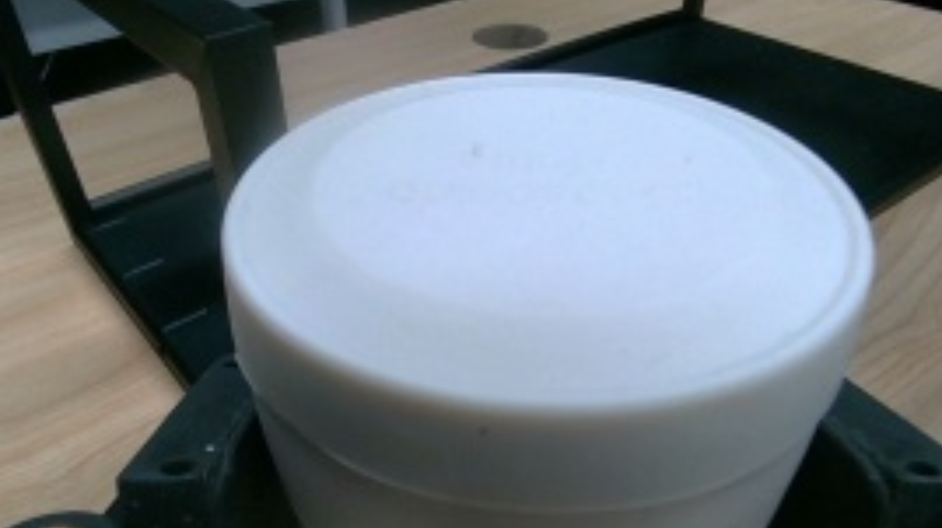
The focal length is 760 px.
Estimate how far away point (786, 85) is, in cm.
39.6
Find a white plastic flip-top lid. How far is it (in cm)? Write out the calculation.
Pixel: (551, 257)
Endpoints: (229, 290), (866, 290)
Span in pixels = 866 − 229 = 637 px
Actual span ≈ 4.4 cm
Distance from the camera = focal length × actual span ÷ span in pixels = 760 × 4.4 ÷ 637 = 5.2 cm
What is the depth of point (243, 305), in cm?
5.4
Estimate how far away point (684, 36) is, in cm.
44.8
